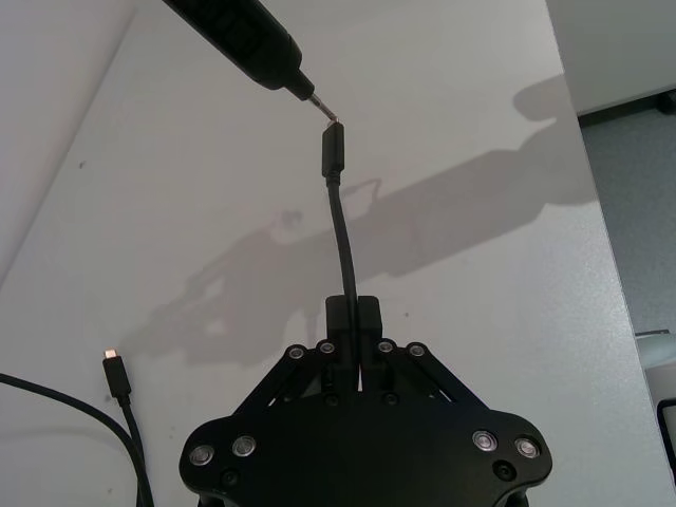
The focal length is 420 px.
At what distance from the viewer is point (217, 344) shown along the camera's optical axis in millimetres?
303

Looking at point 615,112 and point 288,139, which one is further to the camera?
point 615,112

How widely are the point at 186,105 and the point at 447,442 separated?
485 millimetres

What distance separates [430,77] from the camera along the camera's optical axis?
356 mm

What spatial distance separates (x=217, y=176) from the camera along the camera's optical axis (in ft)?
1.306

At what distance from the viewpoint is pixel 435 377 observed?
0.147 m

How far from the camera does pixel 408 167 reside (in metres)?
0.314

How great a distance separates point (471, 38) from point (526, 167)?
0.158 meters

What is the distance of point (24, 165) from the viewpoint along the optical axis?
1.645ft

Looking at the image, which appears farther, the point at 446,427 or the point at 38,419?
the point at 38,419

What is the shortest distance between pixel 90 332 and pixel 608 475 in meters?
0.368

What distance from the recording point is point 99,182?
1.554 feet

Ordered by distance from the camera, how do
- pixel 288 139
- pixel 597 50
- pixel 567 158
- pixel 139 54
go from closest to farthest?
pixel 567 158, pixel 288 139, pixel 139 54, pixel 597 50

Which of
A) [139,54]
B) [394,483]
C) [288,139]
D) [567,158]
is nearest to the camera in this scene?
[394,483]

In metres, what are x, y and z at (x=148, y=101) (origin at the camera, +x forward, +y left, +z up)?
(0.529, 0.242, 0.197)

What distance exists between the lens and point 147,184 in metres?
0.437

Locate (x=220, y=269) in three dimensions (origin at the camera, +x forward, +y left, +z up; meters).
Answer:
(0.337, 0.095, -0.012)

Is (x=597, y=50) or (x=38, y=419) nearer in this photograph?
(x=38, y=419)

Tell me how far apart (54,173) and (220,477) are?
1.874 feet

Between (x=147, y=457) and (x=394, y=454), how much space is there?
233mm

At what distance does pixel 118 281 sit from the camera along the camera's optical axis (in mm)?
370

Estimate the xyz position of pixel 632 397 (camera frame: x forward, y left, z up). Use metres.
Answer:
(0.196, -0.141, -0.068)

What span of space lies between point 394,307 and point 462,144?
0.443 feet
